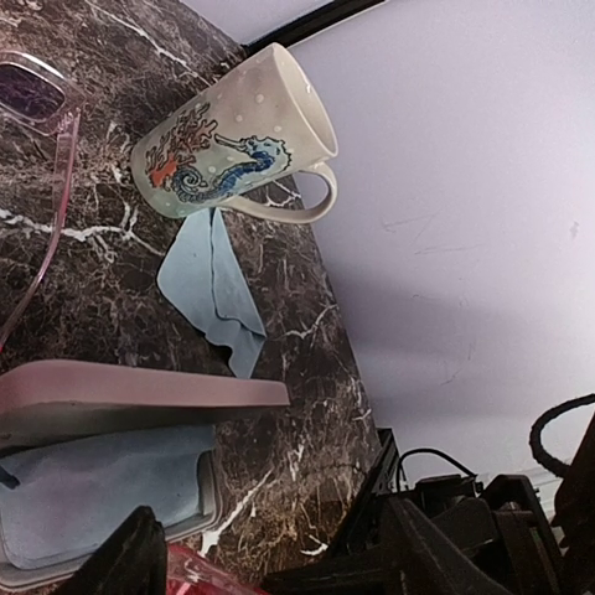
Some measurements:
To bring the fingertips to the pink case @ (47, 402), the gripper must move 0.068 metres to the left, 0.013 metres up and 0.029 metres forward.
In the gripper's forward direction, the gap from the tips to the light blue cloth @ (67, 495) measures 0.061 metres.
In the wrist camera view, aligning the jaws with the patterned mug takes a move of 0.009 metres to the left and 0.082 metres up.
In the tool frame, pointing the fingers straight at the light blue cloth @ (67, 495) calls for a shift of 0.099 metres to the left and 0.073 metres down.
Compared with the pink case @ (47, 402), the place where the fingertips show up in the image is lower.
